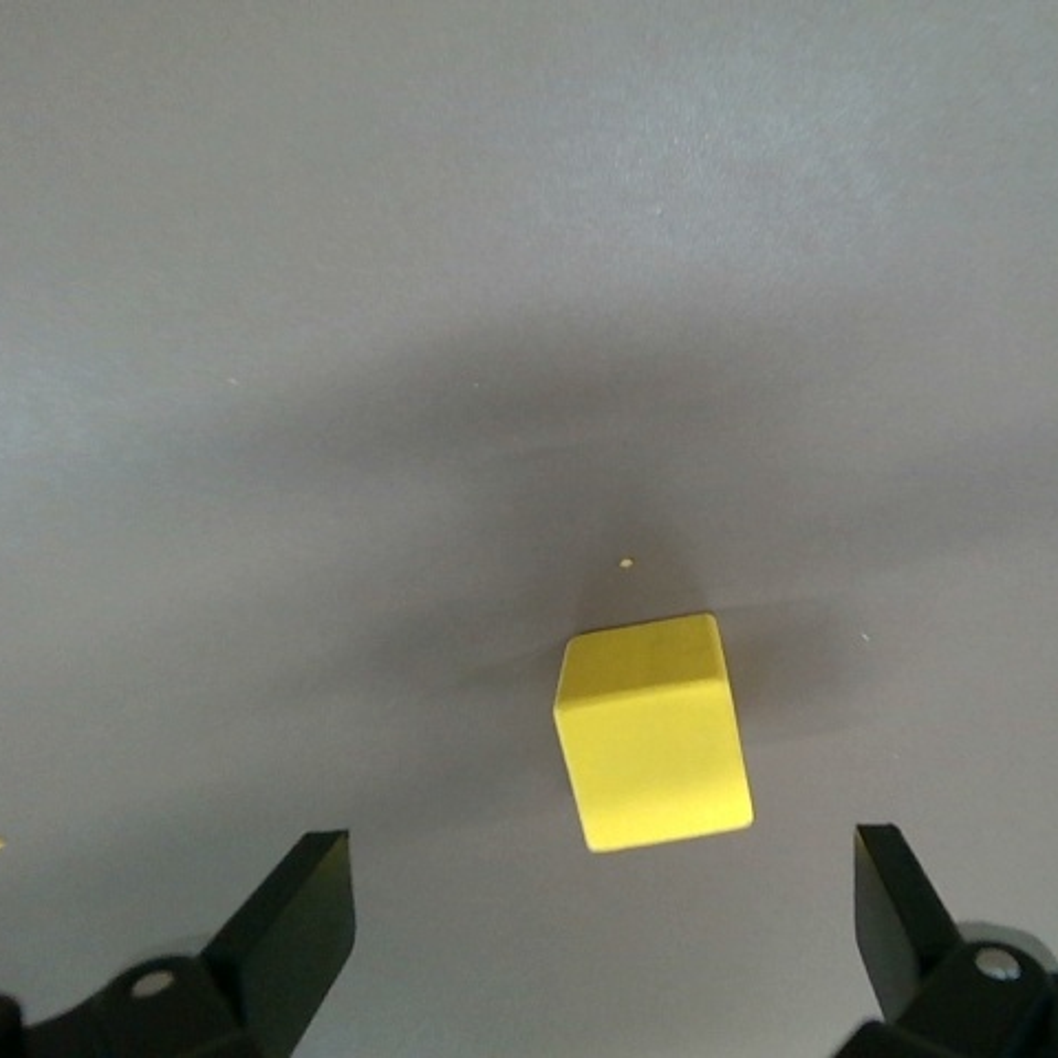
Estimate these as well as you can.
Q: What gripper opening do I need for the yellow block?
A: about 4.9 cm
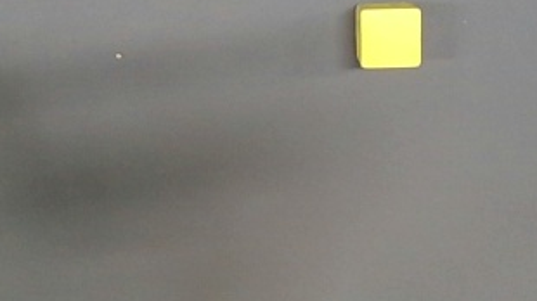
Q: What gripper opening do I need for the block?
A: about 5.6 cm
